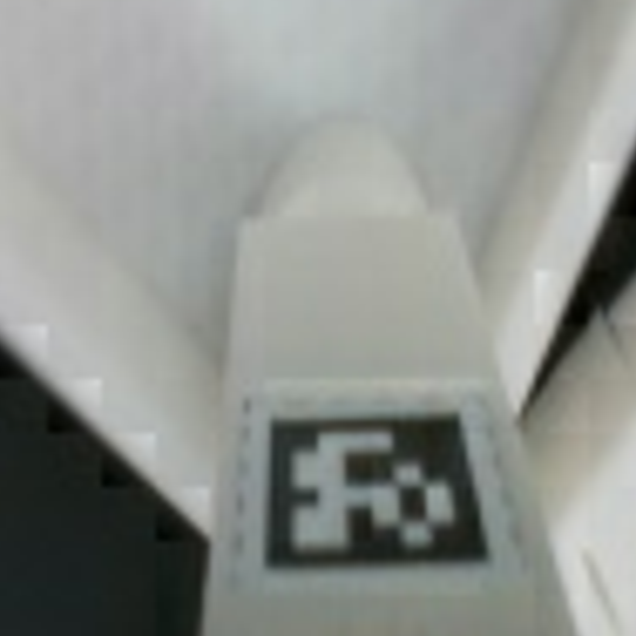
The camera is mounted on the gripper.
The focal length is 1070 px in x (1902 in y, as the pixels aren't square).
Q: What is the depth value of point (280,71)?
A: around 18.5cm
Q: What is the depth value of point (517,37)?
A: around 18.2cm
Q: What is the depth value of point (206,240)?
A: around 19.0cm
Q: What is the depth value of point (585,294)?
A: around 19.2cm
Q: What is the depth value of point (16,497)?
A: around 20.0cm
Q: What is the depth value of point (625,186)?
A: around 18.9cm
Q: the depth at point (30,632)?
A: around 20.5cm
